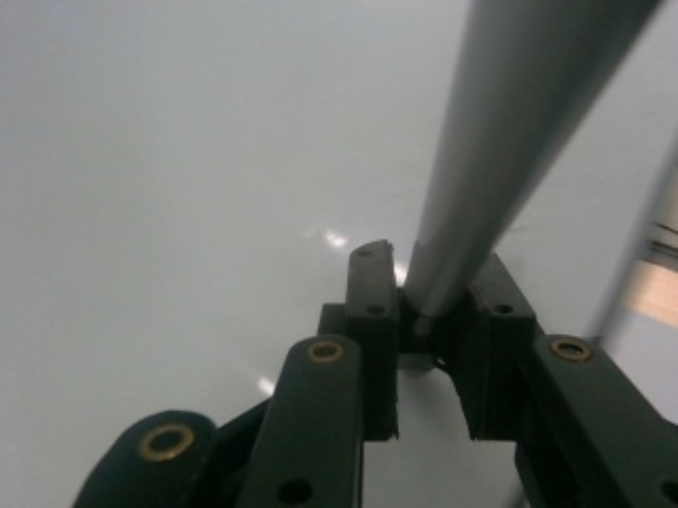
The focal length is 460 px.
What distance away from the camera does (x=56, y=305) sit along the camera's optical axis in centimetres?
18.3

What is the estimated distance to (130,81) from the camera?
20.9cm

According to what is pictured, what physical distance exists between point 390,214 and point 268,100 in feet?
0.27

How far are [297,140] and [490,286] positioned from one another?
0.322 ft

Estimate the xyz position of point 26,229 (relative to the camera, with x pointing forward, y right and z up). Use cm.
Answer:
(20.6, -13.1, 1.0)

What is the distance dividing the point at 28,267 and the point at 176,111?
8.8 cm

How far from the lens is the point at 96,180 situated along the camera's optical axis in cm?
19.7

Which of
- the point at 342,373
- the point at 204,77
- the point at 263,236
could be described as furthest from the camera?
the point at 204,77

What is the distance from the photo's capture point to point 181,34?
206 mm

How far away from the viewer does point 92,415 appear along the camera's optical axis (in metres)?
0.16

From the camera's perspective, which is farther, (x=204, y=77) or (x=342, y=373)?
(x=204, y=77)

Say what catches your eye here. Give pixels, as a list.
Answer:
- slim grey rod (503, 136)

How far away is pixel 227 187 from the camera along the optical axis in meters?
0.17

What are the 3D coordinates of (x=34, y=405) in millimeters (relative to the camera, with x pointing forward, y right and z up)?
(170, -106, -53)

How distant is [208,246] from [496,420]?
0.12 m

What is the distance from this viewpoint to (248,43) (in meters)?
0.19

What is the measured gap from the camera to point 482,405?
0.252 ft

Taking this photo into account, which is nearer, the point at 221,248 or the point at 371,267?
the point at 371,267
